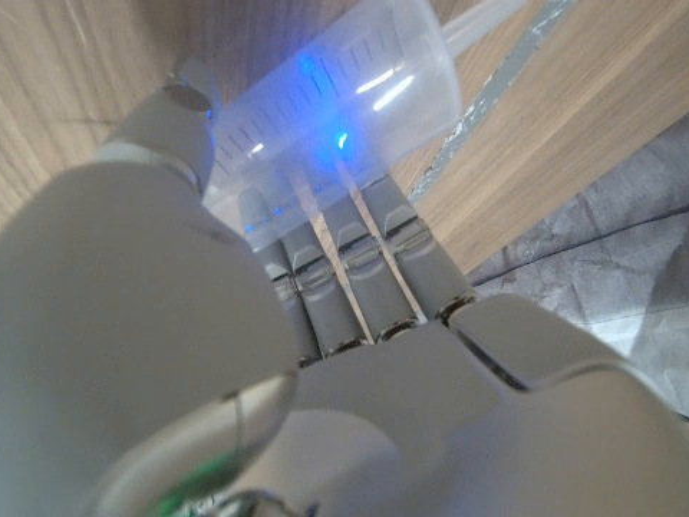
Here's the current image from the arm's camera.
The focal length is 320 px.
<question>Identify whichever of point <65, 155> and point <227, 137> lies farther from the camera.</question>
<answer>Point <65, 155></answer>
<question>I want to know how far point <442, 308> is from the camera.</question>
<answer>3.8 in</answer>
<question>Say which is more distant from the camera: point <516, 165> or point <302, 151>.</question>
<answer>Point <516, 165></answer>
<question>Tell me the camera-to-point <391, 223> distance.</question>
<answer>4.6 in</answer>
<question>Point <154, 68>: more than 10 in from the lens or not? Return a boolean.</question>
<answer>False</answer>
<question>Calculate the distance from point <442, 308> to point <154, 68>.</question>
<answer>5.0 in</answer>
